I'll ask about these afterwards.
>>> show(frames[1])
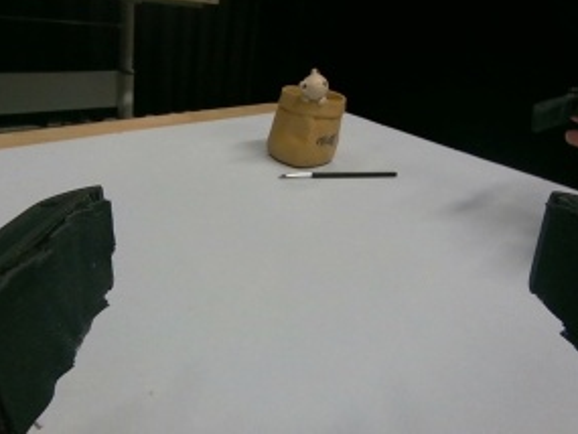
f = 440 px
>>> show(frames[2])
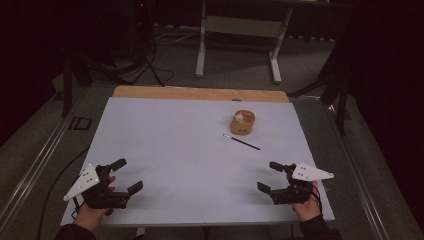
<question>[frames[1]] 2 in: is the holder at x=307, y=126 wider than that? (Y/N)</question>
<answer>Y.</answer>
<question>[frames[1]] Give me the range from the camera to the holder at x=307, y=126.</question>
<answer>18.7 in.</answer>
